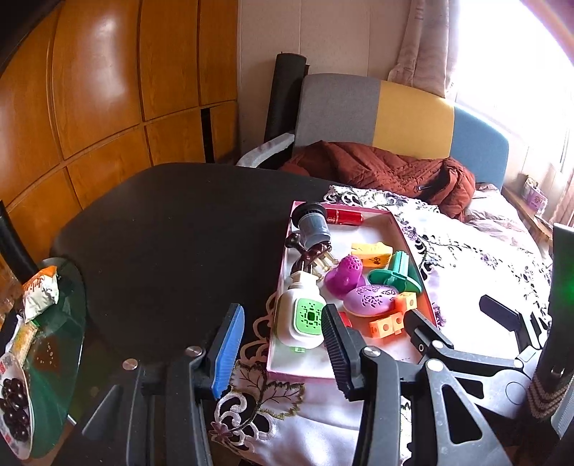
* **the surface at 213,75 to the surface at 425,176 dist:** 1.164 meters
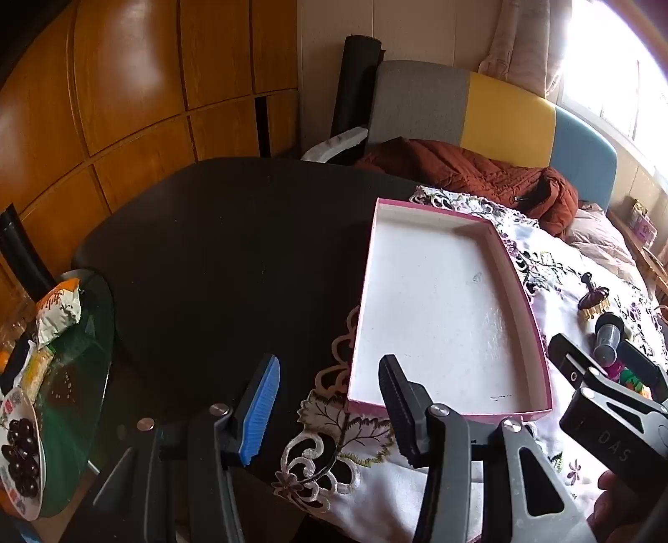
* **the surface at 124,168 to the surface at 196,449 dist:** 0.826 meters
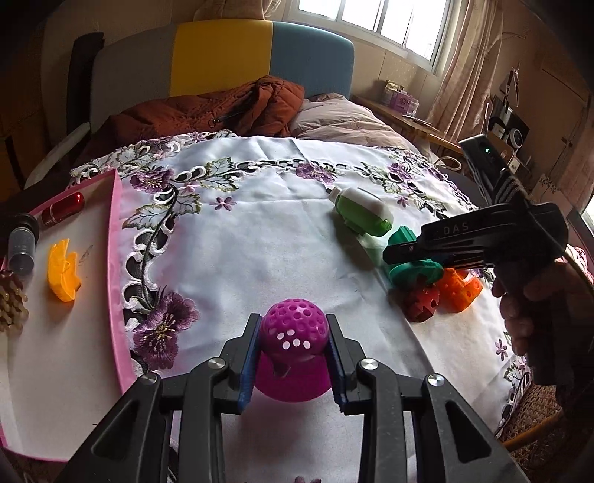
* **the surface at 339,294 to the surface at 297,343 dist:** 0.104 meters
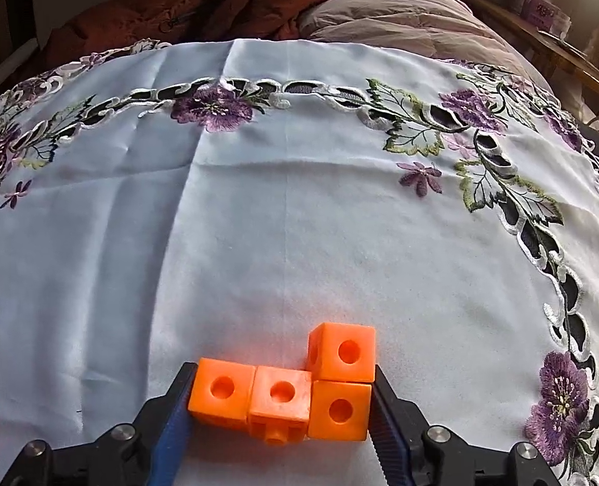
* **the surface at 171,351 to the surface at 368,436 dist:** 0.083 meters
